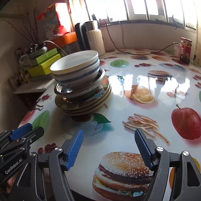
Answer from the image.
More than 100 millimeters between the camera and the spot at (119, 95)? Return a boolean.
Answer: true
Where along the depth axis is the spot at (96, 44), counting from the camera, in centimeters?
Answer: 44.9
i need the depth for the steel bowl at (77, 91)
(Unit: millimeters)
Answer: 175
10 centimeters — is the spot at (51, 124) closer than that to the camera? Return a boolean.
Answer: false
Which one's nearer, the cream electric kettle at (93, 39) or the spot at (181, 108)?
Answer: spot at (181, 108)
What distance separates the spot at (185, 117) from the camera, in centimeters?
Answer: 13.3
